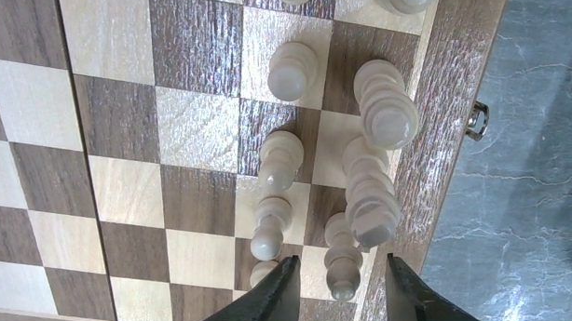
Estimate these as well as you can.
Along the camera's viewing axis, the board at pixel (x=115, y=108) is 15 centimeters out.
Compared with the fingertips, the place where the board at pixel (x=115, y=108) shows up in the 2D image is higher.
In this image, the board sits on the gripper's left.
